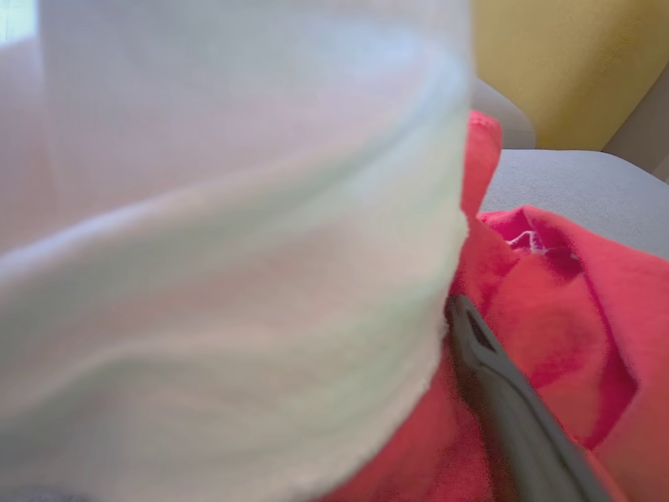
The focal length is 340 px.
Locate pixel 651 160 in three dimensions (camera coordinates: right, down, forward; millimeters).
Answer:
(803, -231, 792)

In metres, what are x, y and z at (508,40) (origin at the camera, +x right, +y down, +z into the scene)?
(0.422, -0.515, 0.806)

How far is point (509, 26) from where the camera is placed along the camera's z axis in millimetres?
799

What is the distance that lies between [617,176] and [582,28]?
43.1 cm

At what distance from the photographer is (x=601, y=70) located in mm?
682

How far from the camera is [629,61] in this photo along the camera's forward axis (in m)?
0.673

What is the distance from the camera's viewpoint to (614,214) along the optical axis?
1.177 ft

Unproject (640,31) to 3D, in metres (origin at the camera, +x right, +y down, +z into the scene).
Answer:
(0.629, -0.455, 0.637)

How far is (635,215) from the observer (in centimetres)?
37.0

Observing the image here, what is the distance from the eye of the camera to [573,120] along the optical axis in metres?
0.741

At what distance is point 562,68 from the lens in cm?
71.1

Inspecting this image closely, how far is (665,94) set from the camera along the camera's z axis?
0.741 m

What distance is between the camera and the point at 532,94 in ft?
2.524
